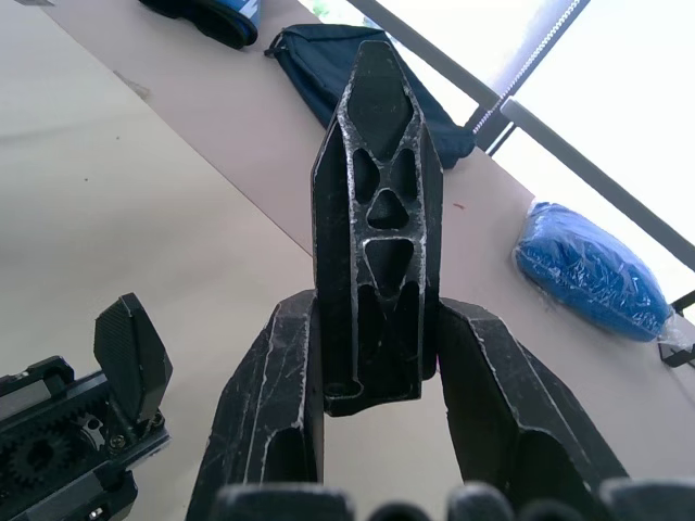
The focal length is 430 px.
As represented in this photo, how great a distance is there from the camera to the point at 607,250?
46.3 centimetres

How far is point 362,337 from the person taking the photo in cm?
8.8

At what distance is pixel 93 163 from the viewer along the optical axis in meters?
0.30

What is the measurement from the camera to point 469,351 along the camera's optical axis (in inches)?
2.90

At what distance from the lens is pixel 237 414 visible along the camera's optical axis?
6.1 centimetres

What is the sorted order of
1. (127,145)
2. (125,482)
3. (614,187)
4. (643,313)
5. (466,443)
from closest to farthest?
(466,443), (125,482), (127,145), (643,313), (614,187)

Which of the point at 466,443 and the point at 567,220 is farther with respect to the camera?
the point at 567,220

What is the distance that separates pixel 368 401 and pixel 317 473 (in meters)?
0.03

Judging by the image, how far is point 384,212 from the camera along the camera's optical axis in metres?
0.09

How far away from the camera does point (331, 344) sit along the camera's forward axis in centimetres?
8.8

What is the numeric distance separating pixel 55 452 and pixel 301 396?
0.12 m

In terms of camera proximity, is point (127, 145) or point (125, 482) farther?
point (127, 145)

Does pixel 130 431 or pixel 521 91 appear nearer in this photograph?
pixel 130 431

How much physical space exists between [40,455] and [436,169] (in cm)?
14.8

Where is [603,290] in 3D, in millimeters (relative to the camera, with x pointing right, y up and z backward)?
(264, -35, -439)

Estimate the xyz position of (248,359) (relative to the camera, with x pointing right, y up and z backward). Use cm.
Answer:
(-1.7, -1.7, -7.0)

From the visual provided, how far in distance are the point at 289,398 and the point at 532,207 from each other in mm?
562

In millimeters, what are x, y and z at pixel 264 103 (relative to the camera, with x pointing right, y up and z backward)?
(-88, 161, -447)

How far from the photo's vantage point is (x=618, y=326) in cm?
44.8

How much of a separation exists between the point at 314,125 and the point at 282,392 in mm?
435

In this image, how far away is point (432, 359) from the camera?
0.09 meters

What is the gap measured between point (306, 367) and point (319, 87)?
45.1cm

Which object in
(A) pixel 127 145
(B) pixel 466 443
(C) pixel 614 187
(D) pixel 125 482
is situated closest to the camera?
(B) pixel 466 443
